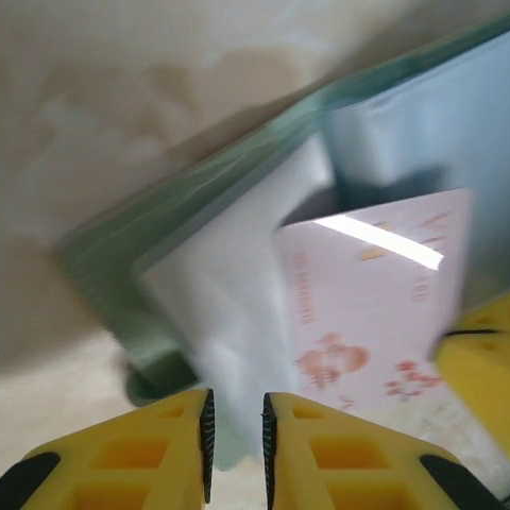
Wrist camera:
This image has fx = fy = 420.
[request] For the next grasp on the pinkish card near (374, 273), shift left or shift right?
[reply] right
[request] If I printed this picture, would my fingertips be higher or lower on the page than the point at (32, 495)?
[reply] higher
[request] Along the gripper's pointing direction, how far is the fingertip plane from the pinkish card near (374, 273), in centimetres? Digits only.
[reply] 4
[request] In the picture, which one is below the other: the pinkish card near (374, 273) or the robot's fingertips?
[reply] the robot's fingertips
